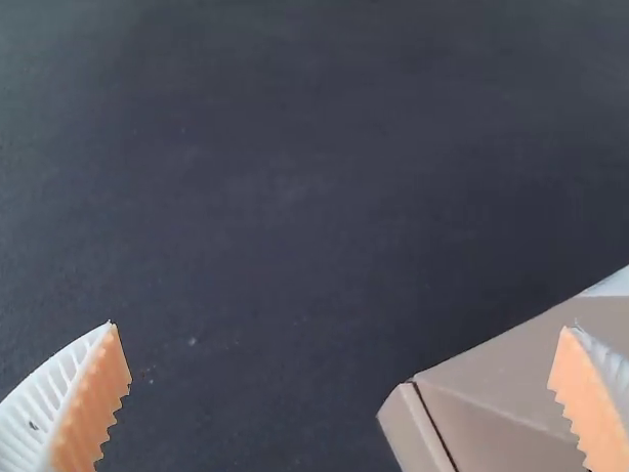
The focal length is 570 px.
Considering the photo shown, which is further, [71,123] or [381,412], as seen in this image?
[71,123]

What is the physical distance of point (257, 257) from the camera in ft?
1.192

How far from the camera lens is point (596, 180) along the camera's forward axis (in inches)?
15.90

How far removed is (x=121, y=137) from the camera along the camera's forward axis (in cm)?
41.0

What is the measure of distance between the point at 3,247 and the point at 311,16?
1.094 feet

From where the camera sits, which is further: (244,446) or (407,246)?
(407,246)

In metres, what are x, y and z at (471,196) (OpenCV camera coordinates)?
(0.112, -0.029, 0.392)

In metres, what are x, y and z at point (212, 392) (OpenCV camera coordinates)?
(-0.061, 0.092, 0.319)

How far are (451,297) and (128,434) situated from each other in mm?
222

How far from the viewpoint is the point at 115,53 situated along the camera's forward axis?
0.458 m

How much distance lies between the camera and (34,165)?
0.397 m

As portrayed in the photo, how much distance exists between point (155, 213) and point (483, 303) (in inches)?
9.01

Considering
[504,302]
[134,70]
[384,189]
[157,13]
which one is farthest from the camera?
[157,13]

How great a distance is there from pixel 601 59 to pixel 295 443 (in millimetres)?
460

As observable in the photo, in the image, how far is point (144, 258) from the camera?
36.1 centimetres

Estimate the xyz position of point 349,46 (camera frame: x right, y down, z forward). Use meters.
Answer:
(0.029, -0.163, 0.463)

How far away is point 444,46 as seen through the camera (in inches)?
18.48

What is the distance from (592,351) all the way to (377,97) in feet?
1.160

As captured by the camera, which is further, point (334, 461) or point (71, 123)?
point (71, 123)

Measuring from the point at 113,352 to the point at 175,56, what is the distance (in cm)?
39.0

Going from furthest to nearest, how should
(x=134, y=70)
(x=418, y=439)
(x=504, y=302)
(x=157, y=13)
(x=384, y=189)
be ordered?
(x=157, y=13) > (x=134, y=70) > (x=384, y=189) > (x=504, y=302) > (x=418, y=439)

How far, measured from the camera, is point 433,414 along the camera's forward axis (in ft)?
0.750

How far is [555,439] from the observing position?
0.218 m
